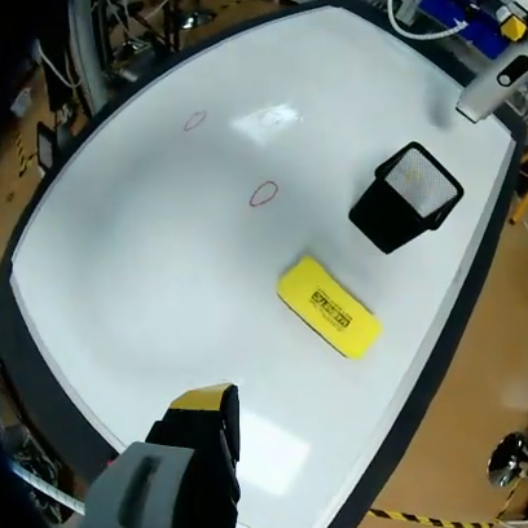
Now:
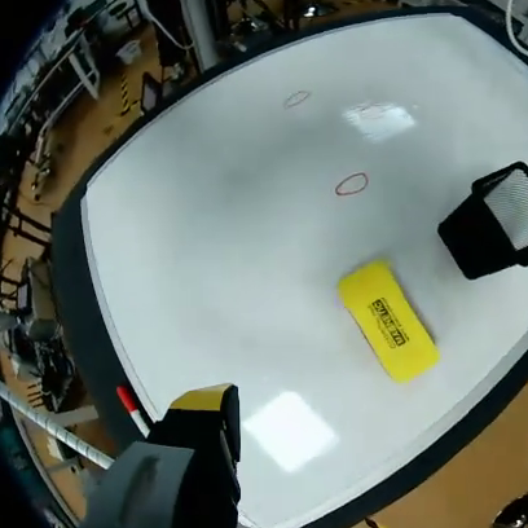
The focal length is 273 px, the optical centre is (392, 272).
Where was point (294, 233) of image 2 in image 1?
[222, 252]
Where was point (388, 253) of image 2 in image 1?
[312, 248]
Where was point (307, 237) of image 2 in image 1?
[235, 253]
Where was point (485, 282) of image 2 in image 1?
[402, 253]
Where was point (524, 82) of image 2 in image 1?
[407, 62]
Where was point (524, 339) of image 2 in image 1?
[450, 293]
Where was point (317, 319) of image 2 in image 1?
[266, 325]
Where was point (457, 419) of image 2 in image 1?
[416, 378]
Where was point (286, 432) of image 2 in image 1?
[275, 441]
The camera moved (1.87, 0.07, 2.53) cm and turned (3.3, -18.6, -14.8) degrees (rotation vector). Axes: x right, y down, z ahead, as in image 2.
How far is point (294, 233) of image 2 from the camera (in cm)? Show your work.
In image 1: (222, 252)
Lens distortion: too large to triangulate
Depth by eye: about 26.5 cm
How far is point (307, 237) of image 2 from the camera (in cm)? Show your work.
In image 1: (235, 253)
Lens distortion: too large to triangulate
Depth by eye: about 26.6 cm
